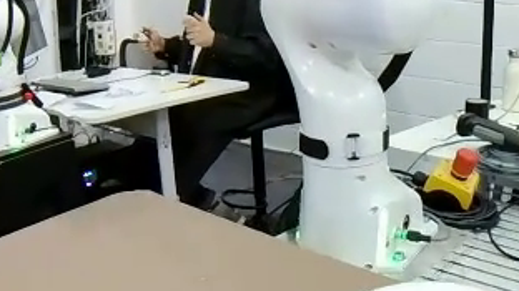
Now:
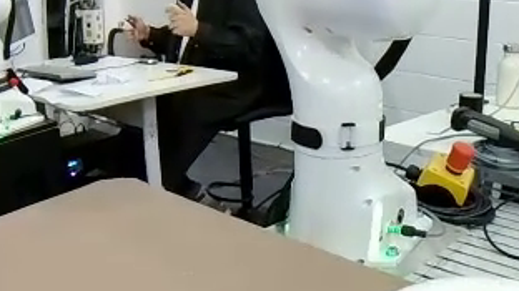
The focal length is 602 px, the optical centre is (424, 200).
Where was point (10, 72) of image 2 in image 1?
[25, 86]
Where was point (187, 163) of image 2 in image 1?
[201, 171]
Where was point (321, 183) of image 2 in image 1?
[329, 192]
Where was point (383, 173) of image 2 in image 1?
[388, 181]
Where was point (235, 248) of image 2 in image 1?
[246, 256]
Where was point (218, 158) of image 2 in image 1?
[232, 166]
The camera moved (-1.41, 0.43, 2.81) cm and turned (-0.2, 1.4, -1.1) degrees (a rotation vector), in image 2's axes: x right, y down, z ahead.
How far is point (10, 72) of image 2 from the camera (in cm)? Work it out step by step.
In image 1: (25, 86)
Lens distortion: too large to triangulate
Depth by eye ≈ 131.7 cm
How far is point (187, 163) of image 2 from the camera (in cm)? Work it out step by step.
In image 1: (201, 171)
Lens distortion: too large to triangulate
Depth by eye ≈ 222.4 cm
